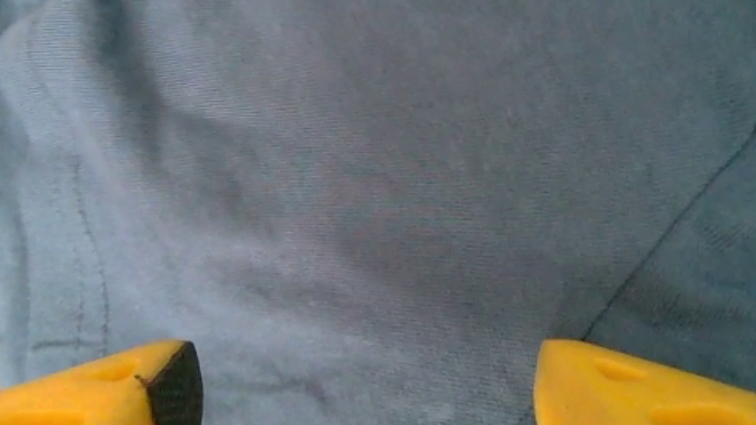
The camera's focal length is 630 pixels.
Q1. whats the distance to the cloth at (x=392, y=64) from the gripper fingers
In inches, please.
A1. 2.1

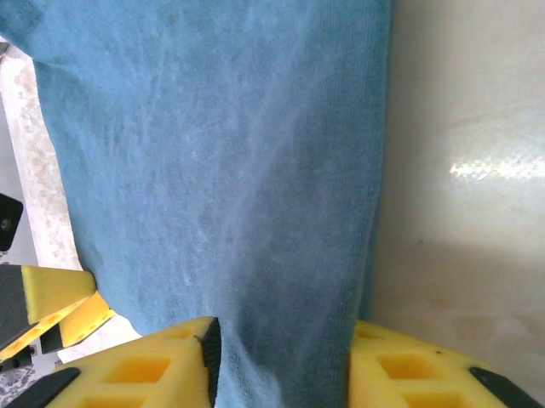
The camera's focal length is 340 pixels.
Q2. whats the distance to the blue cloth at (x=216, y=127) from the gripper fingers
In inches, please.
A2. 2.6

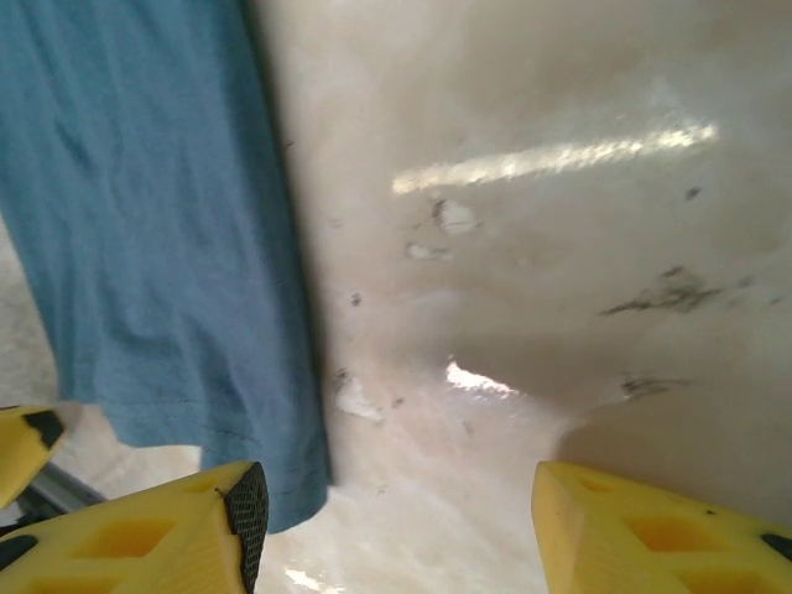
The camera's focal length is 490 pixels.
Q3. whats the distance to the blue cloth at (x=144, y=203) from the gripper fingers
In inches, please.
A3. 4.7

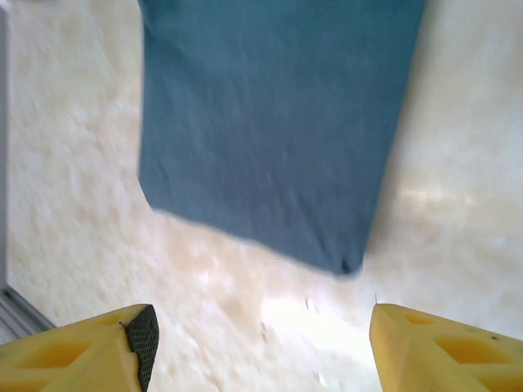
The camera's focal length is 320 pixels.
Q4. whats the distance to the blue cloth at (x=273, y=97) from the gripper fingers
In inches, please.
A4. 7.0

